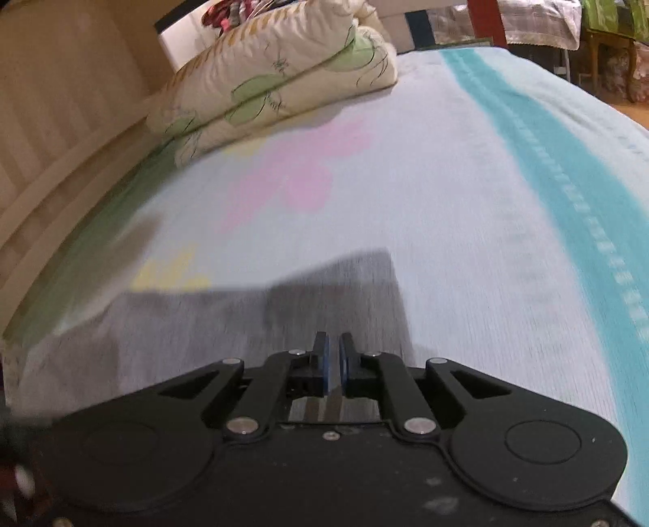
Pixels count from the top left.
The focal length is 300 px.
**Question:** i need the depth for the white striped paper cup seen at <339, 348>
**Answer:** not in the image

**Question:** distance the bed sheet seen at <447, 203> and the spot at pixel <476, 302>
**Answer:** ~4.6 inches

